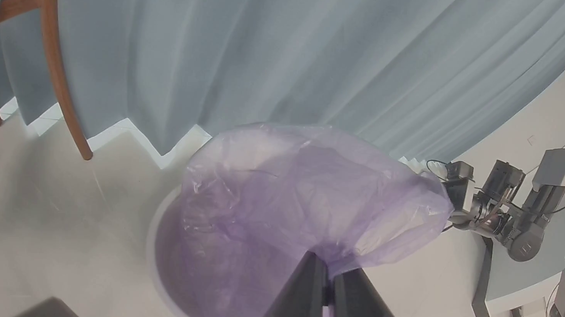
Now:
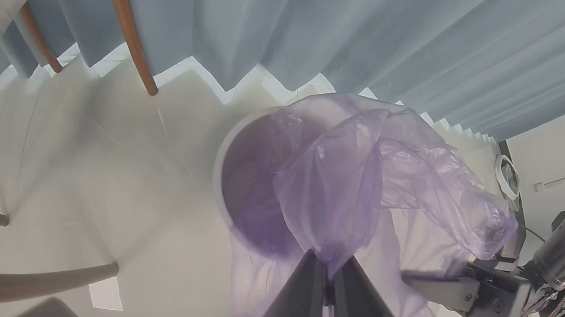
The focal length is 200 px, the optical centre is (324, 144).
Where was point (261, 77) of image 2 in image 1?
[199, 137]
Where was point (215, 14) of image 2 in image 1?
[147, 75]
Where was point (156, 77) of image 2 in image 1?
[90, 141]
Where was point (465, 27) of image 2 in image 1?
[393, 69]
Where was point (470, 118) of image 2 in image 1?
[414, 148]
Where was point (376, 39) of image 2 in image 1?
[310, 91]
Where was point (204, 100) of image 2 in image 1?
[140, 165]
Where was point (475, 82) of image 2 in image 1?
[411, 117]
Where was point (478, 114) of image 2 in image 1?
[420, 145]
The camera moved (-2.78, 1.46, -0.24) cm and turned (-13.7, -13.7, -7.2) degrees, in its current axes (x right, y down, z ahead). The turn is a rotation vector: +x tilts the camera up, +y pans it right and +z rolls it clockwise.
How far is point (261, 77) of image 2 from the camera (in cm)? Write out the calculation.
Same point in image 1: (199, 137)
Lens distortion: too large to triangulate
Estimated depth ≈ 57.8 cm
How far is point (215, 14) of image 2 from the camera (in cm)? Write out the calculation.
Same point in image 1: (147, 75)
Lens distortion: too large to triangulate
Estimated depth ≈ 33.6 cm
